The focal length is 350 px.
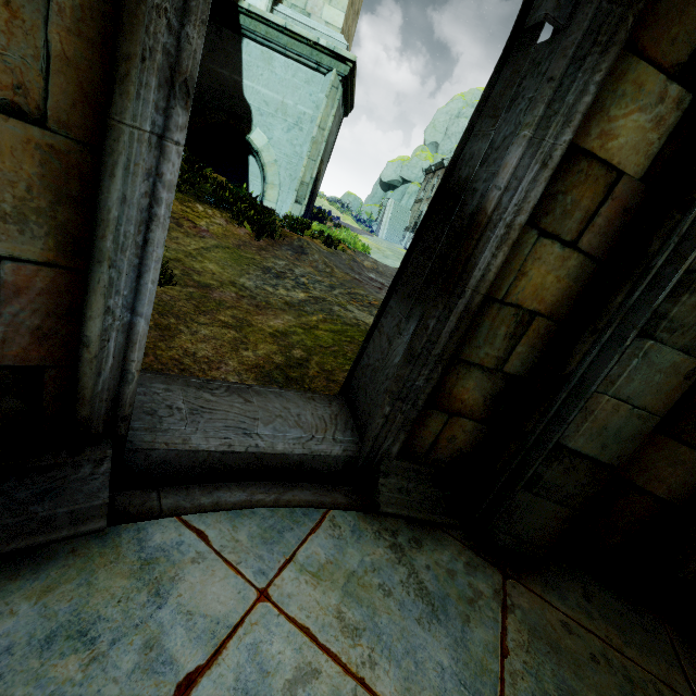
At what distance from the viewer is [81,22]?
0.95 metres

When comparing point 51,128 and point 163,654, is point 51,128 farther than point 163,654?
No

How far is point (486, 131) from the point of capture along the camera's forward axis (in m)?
1.98

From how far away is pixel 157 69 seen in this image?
1062 millimetres

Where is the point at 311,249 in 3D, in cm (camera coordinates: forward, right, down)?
(896, -94, -253)

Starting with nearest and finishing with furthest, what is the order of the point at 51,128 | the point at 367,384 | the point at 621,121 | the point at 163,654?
the point at 51,128 < the point at 163,654 < the point at 621,121 < the point at 367,384

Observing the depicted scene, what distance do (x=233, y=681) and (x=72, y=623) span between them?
0.62 metres

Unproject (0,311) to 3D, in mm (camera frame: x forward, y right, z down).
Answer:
(1169, -1167, -122)

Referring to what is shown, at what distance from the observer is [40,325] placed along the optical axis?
1255mm

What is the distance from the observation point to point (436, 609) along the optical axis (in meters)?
1.84

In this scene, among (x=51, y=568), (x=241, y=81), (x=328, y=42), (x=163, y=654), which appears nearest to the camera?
(x=163, y=654)

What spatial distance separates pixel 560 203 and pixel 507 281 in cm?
46

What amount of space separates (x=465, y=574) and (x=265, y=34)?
508 inches

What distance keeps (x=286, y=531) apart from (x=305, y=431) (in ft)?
2.01

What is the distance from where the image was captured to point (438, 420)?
2328mm

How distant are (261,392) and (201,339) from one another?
1.63m

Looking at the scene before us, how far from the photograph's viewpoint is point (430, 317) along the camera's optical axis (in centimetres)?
200

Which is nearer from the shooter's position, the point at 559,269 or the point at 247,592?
the point at 247,592

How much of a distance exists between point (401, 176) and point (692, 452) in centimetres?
4550

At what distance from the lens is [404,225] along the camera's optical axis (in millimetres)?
35438

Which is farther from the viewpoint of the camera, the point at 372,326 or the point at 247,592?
the point at 372,326

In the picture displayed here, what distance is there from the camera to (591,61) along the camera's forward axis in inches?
61.1

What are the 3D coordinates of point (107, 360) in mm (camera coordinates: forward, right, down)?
(1420, -983, 51)
